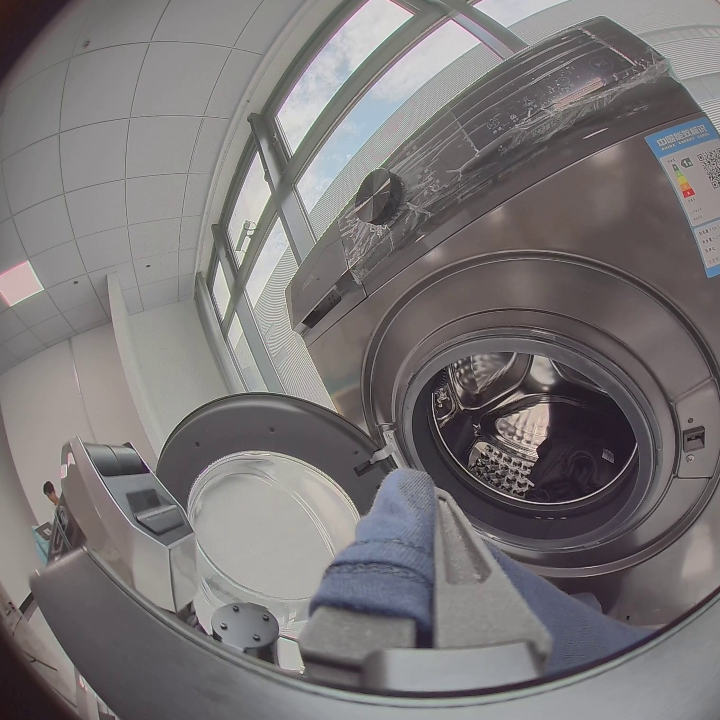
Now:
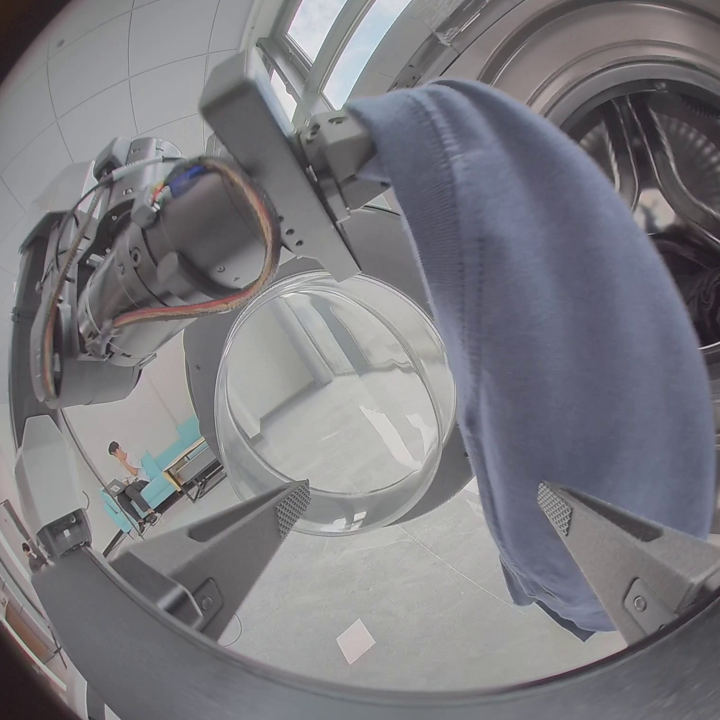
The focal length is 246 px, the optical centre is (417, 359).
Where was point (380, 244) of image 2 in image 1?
[306, 438]
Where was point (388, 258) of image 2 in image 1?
[311, 448]
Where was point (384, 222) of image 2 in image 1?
[309, 422]
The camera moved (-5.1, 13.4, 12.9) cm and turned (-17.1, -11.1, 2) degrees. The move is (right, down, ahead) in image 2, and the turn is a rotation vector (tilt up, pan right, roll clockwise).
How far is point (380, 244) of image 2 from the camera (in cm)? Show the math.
Match in image 1: (306, 438)
Lens distortion: too large to triangulate
Estimated depth ~ 24.3 cm
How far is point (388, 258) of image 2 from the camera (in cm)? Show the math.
Match in image 1: (311, 448)
Lens distortion: too large to triangulate
Estimated depth ~ 24.8 cm
